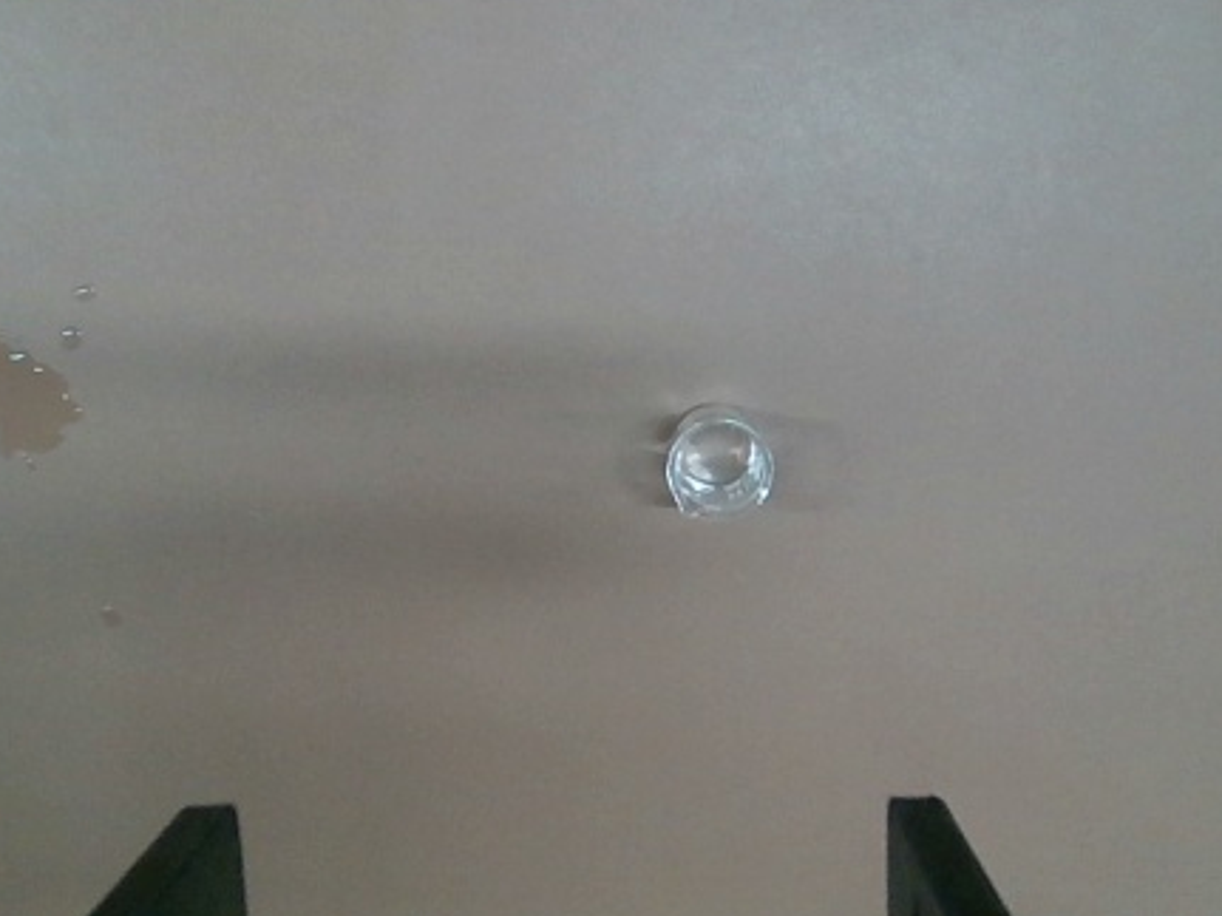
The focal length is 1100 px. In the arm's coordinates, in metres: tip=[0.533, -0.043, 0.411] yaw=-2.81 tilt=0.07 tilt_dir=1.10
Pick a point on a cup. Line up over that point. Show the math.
Cup: pixel (721, 472)
Where the gripper would land: (654, 396)
Error right in the image ≈ 0.035 m
Error up in the image ≈ -0.041 m
Image right, in the arm's axes = (cos(yaw), sin(yaw)) = (cos(-2.81), sin(-2.81)) = (-0.946, -0.326)
Image up, in the arm's axes = (-sin(yaw), cos(yaw)) = (0.326, -0.946)
Move = error right × image right + error up × image up = 0.035 × (-0.946, -0.326) + (-0.041) × (0.326, -0.946) = (-0.046, 0.027) m
Goal = tip + move = (0.533, -0.043) + (-0.046, 0.027) = (0.487, -0.016) m
Length of the move = √((-0.046)² + 0.027²) = 0.053 m
Lined up before moving (within 0.02 m)? 0.053 ≥ 0.02, so no
